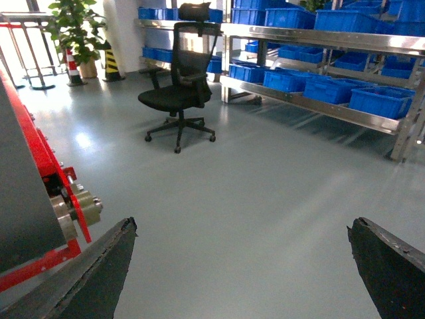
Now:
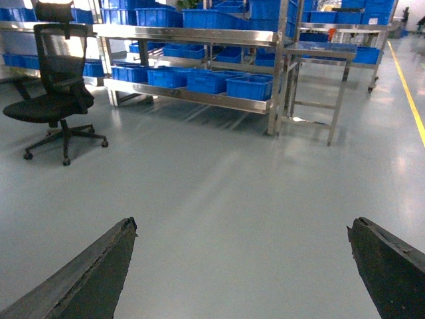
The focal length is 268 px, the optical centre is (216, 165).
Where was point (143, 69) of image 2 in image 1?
[261, 70]
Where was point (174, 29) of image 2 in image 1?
[303, 31]
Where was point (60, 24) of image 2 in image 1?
[196, 23]
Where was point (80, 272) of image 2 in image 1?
on the gripper
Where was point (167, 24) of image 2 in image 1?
[296, 25]
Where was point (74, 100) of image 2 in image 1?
[195, 94]
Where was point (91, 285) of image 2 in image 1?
on the gripper
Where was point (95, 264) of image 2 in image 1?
on the gripper
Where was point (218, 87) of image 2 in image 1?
[339, 97]
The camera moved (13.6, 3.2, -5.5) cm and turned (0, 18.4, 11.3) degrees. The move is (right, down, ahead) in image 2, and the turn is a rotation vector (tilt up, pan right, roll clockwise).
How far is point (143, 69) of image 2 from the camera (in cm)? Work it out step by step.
Match in image 1: (261, 70)
Lens distortion: small
Corrected for the turn = (261, 70) rotated by (0, -18.4, -11.3) degrees = (155, 71)
Shift in x = 155 − 143 = 12 px
Pixels from centre = 155 − 216 = -61 px
Depth = (focal length × move right − pixels from centre × move ahead) / shift = (268 × 13.6 − (-61) × (-5.5)) / 12 = (3644.8 − 335.5) / 12 = 3309.3 / 12 = 275.8 cm
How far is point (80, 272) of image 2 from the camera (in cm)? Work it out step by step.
Match in image 1: it moves with the camera, so can't triangulate
Estimated depth ≈ 7.1 cm
